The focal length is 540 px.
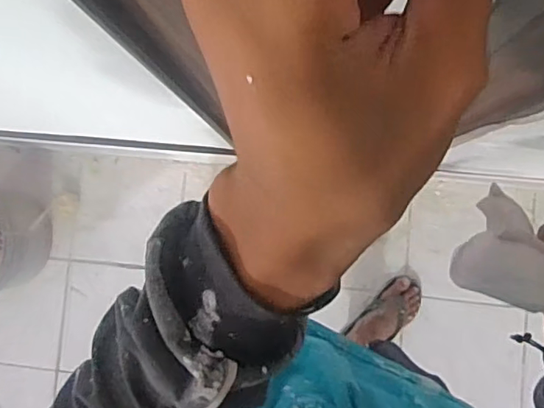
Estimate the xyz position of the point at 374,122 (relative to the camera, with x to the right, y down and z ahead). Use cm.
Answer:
(2.4, -2.0, 13.0)

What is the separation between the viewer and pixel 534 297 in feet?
1.099

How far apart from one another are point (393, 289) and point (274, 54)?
4.604ft

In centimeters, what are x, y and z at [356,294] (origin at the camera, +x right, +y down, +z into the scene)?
(23.4, 25.1, 154.8)

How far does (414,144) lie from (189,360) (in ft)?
0.357

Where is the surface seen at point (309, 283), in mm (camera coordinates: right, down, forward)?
(12, 26, 182)

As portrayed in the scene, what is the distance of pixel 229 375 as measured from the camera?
19.5 cm

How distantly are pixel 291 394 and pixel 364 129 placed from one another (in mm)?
414

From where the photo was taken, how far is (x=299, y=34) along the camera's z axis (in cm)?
10.6

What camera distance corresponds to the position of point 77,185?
147.8 centimetres

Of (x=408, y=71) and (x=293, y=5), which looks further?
(x=408, y=71)

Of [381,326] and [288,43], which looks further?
[381,326]

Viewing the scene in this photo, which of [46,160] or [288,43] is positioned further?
[46,160]

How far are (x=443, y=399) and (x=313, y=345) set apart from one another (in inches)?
5.92

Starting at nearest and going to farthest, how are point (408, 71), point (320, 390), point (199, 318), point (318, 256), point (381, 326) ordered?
point (408, 71) < point (318, 256) < point (199, 318) < point (320, 390) < point (381, 326)

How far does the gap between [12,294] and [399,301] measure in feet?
3.509

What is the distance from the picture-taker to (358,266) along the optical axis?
1.537m

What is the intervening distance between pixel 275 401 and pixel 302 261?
355mm

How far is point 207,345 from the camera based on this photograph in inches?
7.81

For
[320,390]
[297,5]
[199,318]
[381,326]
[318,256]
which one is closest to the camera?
[297,5]

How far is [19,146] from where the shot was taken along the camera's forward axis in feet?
5.145

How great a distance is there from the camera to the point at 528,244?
335 mm

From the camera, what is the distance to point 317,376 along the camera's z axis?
51.0 centimetres
